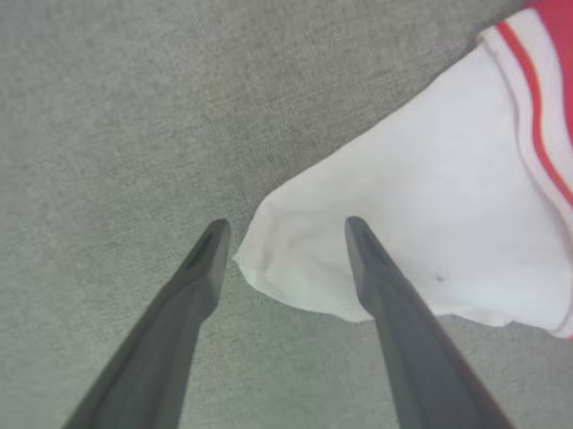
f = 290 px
Work out how far the spot at <94, 202> is from the white sleeve at <428, 208>.
1) 9.6 cm
2) 20.3 cm
3) 14.0 cm
3)
Quick one: depth of the white sleeve at <428, 208>?
1) 11.8 cm
2) 18.1 cm
3) 27.7 cm
4) 42.5 cm
1)
Give me the range from the camera to the spot at <234, 281>.
1) 12.8 cm
2) 24.2 cm
1)
What is the depth value of the spot at <122, 189>?
1) 5.7 cm
2) 12.2 cm
3) 18.0 cm
4) 8.3 cm
2)
Can you tell how far the spot at <455, 317> is from the camera?
1) 132.8 cm
2) 12.7 cm
3) 27.8 cm
4) 60.8 cm
2)
